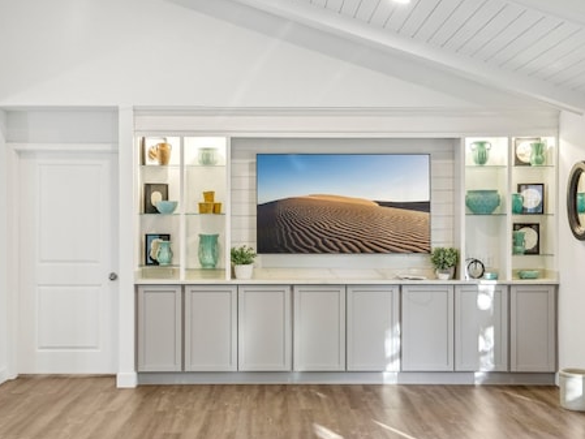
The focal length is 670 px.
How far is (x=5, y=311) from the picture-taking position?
5986 mm

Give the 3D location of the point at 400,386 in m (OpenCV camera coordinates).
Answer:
(0.94, 1.45, 5.83)

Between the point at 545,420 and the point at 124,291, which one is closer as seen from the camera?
the point at 545,420

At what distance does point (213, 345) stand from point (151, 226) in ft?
4.07

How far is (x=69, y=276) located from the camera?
243 inches

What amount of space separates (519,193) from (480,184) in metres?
0.35

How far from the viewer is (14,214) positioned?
6.13 metres

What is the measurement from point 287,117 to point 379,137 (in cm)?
86

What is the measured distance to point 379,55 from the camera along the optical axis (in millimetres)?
5937

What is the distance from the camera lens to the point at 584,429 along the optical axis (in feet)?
15.1

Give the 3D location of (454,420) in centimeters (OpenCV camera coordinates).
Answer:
(115, 143, 479)

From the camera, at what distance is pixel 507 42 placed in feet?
15.9

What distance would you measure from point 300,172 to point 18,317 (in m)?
2.93

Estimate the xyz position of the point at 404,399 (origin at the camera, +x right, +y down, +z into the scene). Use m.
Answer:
(0.90, 1.44, 5.38)

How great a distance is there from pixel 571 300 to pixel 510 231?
0.78 m

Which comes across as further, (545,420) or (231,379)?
(231,379)

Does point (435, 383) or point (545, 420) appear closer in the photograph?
point (545, 420)

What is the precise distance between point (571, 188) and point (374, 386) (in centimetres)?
234

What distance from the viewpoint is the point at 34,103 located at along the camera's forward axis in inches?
229

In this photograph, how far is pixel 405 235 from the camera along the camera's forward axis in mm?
6270

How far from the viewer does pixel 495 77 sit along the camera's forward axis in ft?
17.6
